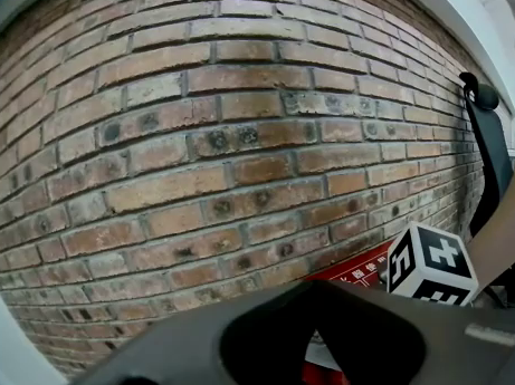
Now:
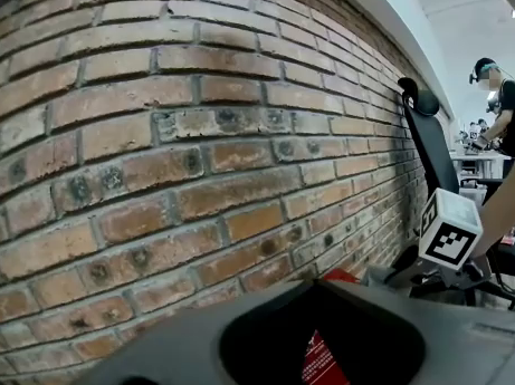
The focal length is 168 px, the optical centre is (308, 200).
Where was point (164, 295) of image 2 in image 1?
[273, 231]
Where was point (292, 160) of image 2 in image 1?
[375, 138]
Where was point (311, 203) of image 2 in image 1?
[386, 176]
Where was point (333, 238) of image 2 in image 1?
[399, 210]
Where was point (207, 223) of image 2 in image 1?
[315, 178]
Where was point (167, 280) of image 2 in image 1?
[278, 218]
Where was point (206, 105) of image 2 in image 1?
[318, 90]
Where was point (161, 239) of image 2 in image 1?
[281, 185]
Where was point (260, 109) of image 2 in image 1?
[355, 97]
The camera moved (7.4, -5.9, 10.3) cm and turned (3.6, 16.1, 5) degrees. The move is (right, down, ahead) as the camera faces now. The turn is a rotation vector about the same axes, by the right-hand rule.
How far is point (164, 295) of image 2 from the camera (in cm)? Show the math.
Match in image 1: (273, 231)
Lens distortion: too large to triangulate
Depth ≈ 20.1 cm
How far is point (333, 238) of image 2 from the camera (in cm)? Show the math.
Match in image 1: (399, 210)
Lens distortion: too large to triangulate
Depth ≈ 45.2 cm
